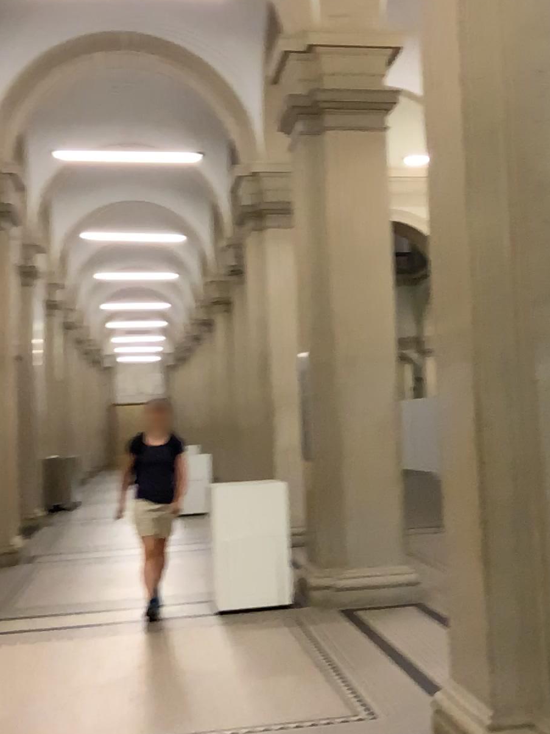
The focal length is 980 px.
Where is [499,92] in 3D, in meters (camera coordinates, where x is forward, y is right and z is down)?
(4.12, 0.97, -1.18)

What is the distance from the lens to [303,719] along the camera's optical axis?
4.79 metres

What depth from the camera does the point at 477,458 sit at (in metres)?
4.11

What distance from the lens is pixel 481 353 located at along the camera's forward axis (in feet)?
13.5

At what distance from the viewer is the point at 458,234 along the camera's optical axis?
13.9ft

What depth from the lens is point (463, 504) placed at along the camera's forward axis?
4.20 metres

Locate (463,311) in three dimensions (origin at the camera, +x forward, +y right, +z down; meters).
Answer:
(4.16, 0.81, -0.24)

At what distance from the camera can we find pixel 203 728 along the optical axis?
4794mm

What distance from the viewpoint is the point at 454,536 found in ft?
14.1

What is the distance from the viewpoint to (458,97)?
14.1 ft

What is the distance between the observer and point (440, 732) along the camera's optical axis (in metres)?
4.33
